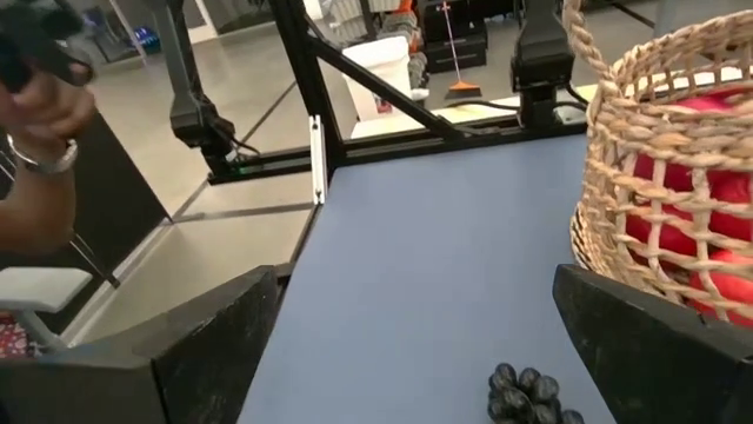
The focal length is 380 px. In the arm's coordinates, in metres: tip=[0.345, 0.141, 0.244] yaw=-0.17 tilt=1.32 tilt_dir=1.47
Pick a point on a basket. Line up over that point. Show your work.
Basket: pixel (644, 130)
Where the gripper would land: below the image
Offset right in the image ≈ 0.148 m
Offset up in the image ≈ 0.147 m
Image right, in the arm's axes = (cos(yaw), sin(yaw)) = (cos(-0.17), sin(-0.17)) = (0.986, -0.169)
Image up, in the arm's axes = (-sin(yaw), cos(yaw)) = (0.169, 0.986)
Move = offset right · image right + offset up · image up = 0.148 · (0.986, -0.169) + 0.147 · (0.169, 0.986) = (0.171, 0.120) m
Target = tip + move = (0.345, 0.141) + (0.171, 0.120) = (0.516, 0.261) m
Distance to move = √(0.171² + 0.120²) = 0.209 m
Lined up before the move (within 0.02 m)? 0.209 ≥ 0.02, so no
